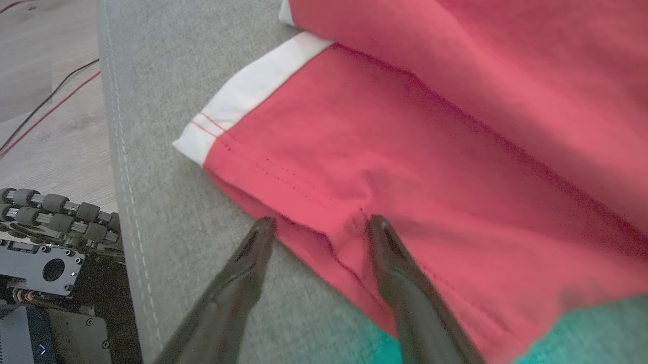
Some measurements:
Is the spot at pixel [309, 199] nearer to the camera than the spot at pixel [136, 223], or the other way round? the spot at pixel [309, 199]
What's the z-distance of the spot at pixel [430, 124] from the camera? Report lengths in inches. approx. 4.2 in
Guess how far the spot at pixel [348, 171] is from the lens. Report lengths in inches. approx. 4.0 in
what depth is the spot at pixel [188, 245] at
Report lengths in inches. approx. 4.4 in
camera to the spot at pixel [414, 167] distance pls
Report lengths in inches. approx. 4.0 in
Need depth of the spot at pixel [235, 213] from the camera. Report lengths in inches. approx. 4.4 in
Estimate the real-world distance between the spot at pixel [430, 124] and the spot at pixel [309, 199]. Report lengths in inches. approx. 2.2 in
